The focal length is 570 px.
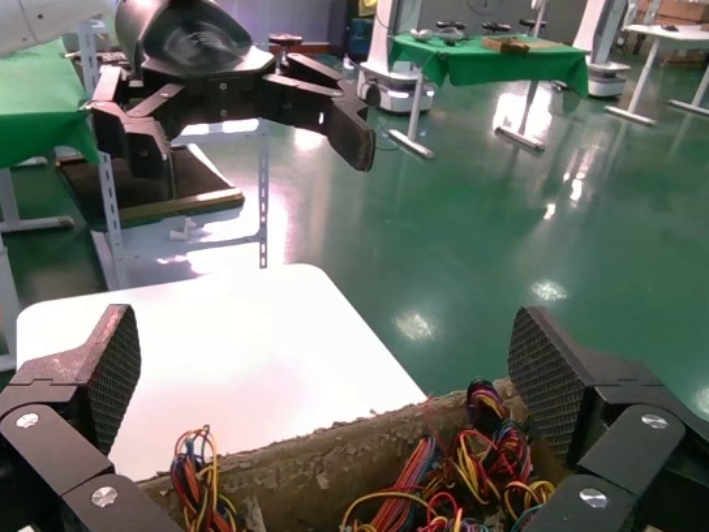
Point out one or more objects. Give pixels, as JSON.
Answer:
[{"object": "wires", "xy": [468, 464]}]

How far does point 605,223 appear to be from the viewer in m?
2.734

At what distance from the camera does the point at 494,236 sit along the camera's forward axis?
2.526 meters

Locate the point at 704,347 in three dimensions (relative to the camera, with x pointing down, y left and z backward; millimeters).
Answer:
(276, -1161, -2035)

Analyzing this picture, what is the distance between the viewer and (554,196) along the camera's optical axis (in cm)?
293.7

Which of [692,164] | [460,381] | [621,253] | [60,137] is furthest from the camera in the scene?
[692,164]

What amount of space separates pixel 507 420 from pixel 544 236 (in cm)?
224.4

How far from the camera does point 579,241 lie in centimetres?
256.1

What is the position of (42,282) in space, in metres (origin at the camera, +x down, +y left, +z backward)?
(0.055, 1.091, -1.868)

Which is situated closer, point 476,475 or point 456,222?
point 476,475

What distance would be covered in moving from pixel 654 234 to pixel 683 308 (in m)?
0.579

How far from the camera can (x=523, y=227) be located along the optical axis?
8.584 ft

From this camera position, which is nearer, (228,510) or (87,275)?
(228,510)

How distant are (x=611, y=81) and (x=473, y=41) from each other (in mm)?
2005

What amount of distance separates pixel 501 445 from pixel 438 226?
215.8cm

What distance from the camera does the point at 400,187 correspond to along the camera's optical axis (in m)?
2.861

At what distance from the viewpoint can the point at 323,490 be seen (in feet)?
1.401

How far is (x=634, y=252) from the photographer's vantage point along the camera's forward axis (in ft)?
8.337
